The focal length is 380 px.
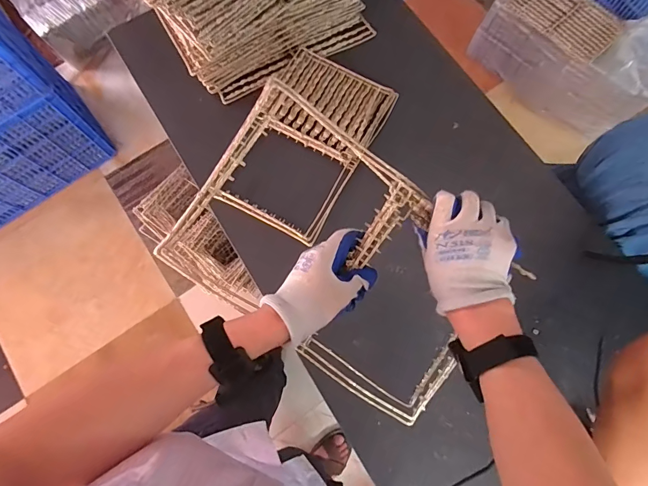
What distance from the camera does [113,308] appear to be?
1405 mm

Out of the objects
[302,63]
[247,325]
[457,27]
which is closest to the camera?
[247,325]

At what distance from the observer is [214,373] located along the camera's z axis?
0.34m

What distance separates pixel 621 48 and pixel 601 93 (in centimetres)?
14.3

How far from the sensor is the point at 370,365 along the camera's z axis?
26.40 inches

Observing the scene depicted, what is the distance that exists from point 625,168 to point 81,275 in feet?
5.34

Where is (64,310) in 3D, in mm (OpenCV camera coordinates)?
(-935, 244, 1373)

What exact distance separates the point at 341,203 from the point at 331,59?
0.32m

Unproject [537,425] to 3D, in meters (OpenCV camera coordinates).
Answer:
(0.178, 0.152, 0.318)

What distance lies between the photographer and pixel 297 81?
0.76 m

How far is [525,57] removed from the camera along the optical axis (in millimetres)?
1424

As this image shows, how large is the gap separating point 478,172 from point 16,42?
1.43 meters

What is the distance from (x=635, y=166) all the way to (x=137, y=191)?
1.55 m

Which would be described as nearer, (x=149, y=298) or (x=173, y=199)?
(x=173, y=199)

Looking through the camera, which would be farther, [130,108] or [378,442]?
[130,108]

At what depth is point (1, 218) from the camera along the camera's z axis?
4.682ft

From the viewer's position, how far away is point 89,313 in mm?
1386

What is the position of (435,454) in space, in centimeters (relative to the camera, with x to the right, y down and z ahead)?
(18.6, 35.3, 63.8)

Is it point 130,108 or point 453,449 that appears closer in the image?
point 453,449

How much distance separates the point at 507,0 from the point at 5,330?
2106mm

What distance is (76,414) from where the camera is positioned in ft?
0.95

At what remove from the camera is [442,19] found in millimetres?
1579

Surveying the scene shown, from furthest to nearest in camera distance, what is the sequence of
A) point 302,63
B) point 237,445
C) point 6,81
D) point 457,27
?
point 457,27 > point 6,81 > point 302,63 > point 237,445
